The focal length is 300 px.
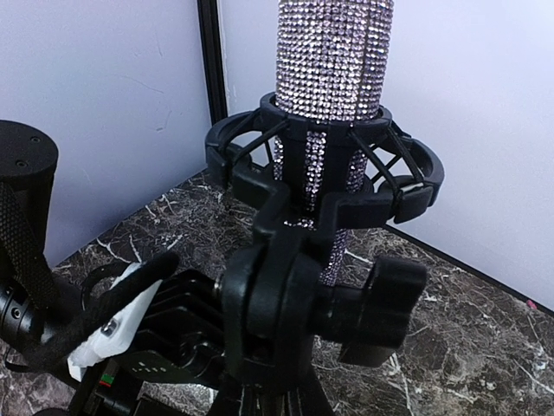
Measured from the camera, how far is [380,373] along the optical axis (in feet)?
0.99

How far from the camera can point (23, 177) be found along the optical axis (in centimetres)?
9.4

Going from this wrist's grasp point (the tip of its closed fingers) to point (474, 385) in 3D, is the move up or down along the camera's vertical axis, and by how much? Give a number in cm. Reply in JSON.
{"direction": "down", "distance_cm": 17.2}

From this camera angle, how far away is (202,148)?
2.265 feet

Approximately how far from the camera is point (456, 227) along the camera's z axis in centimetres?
42.0

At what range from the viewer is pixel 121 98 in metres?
0.47

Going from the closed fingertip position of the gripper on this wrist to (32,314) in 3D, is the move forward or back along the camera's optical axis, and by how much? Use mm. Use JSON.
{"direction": "forward", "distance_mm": 20}

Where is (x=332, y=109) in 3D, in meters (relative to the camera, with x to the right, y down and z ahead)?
(0.021, -0.033, 0.094)

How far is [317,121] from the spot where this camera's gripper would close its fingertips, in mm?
83

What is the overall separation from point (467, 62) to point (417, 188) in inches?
13.11

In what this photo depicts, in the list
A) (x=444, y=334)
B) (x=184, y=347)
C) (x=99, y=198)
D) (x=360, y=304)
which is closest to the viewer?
(x=360, y=304)

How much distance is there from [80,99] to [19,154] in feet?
1.34

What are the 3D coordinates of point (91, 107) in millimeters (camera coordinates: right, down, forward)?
(-312, -177, 436)

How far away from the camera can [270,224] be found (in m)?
0.07

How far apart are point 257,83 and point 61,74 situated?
366mm

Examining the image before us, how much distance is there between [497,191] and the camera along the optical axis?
342 millimetres

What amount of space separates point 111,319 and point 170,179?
601 mm

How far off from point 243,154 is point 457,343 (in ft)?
1.29

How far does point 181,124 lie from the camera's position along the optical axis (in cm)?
61.1

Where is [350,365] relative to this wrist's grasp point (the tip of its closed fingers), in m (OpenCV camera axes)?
(0.098, 0.137, 0.222)

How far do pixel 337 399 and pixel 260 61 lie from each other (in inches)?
21.81

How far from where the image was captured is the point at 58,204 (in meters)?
0.45

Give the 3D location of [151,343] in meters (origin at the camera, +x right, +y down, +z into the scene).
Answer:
(-0.037, 0.042, 0.082)

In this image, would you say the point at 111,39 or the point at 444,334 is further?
the point at 111,39

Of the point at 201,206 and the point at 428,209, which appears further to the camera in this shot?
the point at 201,206

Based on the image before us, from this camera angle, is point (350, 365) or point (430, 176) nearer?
point (430, 176)

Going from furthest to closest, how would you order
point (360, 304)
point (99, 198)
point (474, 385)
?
point (99, 198) → point (474, 385) → point (360, 304)
